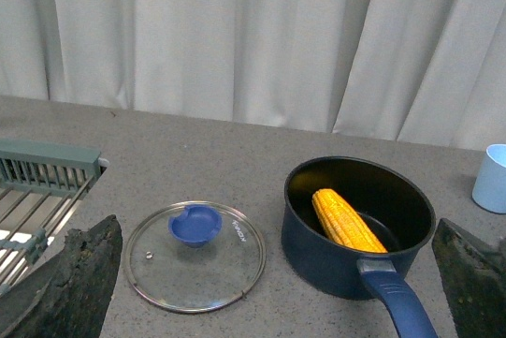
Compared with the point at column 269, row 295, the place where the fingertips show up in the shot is higher.
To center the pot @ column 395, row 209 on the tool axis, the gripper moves 18.9 cm to the right and 22.5 cm down.
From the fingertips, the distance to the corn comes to 34.8 cm.
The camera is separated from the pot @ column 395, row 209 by 47.7 cm.
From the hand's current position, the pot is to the right.
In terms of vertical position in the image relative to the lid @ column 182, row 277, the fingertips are further up.
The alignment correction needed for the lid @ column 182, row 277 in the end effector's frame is 7.5 cm to the left and 25.9 cm down.
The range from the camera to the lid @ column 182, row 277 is 42.3 cm.
